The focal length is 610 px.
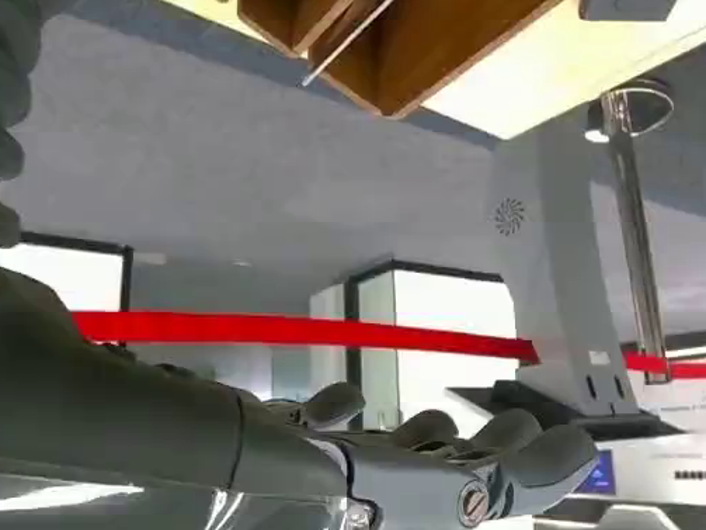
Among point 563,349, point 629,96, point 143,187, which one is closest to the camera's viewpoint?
point 563,349

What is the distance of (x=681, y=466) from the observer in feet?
22.366

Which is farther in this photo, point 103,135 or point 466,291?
point 466,291

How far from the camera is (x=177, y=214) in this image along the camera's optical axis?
277.6 cm

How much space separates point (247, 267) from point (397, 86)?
3453 mm

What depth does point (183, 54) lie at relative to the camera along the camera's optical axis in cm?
168.2

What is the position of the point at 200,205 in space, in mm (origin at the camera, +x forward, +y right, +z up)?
(2686, -637, 250)

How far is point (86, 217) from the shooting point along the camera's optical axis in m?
2.779

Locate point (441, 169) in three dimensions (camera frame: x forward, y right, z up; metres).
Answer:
(2.351, 0.349, 0.372)

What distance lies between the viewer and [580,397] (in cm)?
118.9

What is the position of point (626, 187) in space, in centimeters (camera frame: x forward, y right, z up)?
(177.1, 83.7, 23.7)

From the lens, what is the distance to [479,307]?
3738mm

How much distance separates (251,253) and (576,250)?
7.401 feet

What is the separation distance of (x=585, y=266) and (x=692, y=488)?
22.721ft

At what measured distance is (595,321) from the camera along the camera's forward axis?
1.288 metres

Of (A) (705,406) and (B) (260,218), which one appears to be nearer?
(B) (260,218)

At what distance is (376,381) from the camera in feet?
11.495

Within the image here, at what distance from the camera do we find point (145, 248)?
317.5 centimetres

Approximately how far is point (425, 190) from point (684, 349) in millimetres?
5689

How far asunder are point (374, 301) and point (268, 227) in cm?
94.6

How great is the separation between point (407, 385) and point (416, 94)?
3227 millimetres

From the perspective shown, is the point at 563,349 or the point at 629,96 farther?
the point at 629,96

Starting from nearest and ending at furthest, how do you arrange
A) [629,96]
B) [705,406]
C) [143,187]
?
[629,96] → [143,187] → [705,406]
